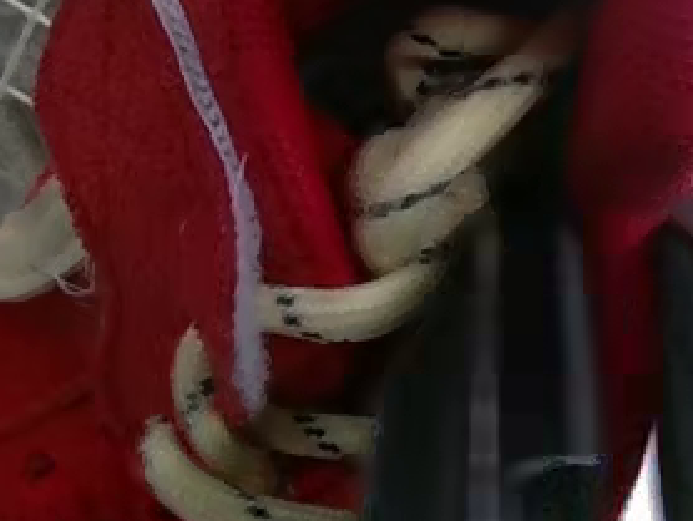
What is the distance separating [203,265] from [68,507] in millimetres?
40

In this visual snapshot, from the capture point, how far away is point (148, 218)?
8.9 cm

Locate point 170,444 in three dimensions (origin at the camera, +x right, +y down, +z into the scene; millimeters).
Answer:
(-15, 16, 91)

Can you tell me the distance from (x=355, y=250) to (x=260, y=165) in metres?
0.011

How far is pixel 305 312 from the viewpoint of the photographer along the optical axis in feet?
0.267

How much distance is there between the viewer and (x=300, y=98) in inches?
3.30

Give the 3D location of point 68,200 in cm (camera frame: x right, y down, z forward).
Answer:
(-2.7, -0.6, 9.9)

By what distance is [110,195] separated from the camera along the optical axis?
93mm

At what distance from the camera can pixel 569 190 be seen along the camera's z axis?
8.3cm

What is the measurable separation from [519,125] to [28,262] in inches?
2.57

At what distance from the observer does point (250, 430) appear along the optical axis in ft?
0.285

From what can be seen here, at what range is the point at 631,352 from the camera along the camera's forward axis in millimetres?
83

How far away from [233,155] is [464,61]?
0.022 meters

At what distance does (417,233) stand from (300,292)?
11mm

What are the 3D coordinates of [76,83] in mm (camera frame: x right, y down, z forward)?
(-26, -17, 96)

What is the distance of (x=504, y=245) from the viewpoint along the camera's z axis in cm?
8.0

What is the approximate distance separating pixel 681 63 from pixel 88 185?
0.056 meters

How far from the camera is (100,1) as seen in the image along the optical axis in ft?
0.308
